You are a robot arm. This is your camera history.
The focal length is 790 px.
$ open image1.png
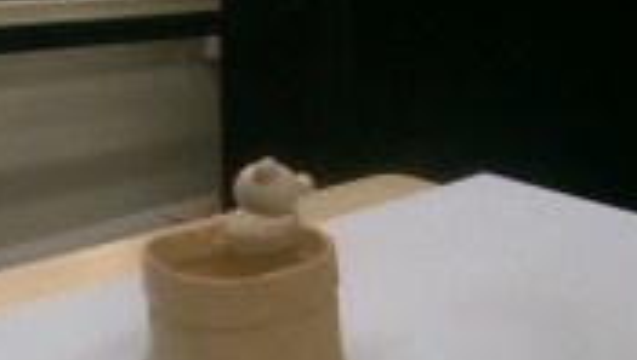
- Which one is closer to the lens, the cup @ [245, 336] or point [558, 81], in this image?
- the cup @ [245, 336]
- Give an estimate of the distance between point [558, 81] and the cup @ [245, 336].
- 88.9 centimeters
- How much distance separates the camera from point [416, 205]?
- 61.2 centimeters
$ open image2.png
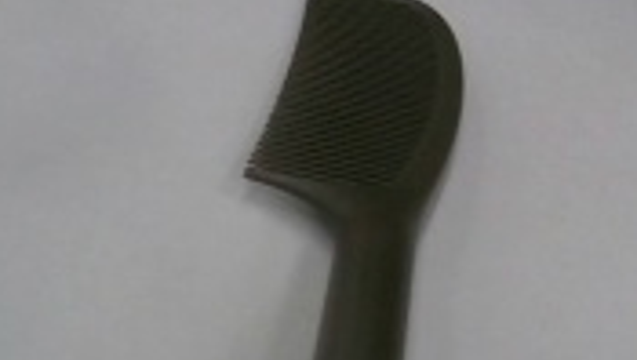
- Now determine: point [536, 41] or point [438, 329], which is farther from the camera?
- point [536, 41]
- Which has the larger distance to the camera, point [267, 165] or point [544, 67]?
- point [544, 67]
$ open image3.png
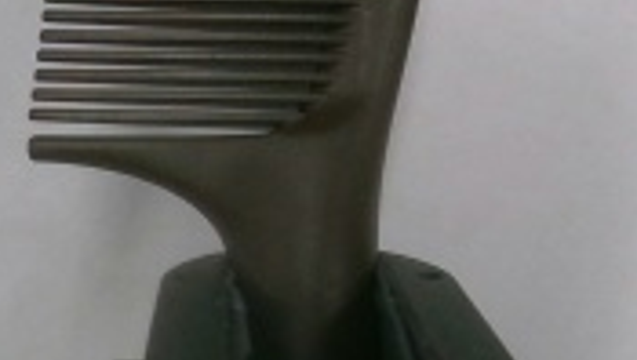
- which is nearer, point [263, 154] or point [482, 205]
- point [263, 154]
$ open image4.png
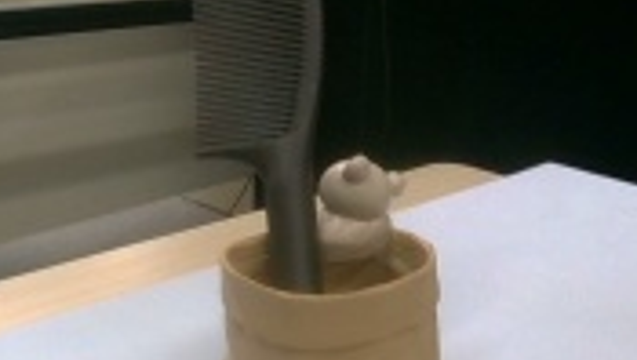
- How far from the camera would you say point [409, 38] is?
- 135.6 centimeters
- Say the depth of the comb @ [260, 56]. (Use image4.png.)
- 30.1 centimeters
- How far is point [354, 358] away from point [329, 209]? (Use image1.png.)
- 29.5 centimeters
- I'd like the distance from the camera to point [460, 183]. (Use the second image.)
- 22.6 centimeters
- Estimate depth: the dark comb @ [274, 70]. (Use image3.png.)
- 8.6 centimeters
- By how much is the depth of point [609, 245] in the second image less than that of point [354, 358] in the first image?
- 15.5 centimeters
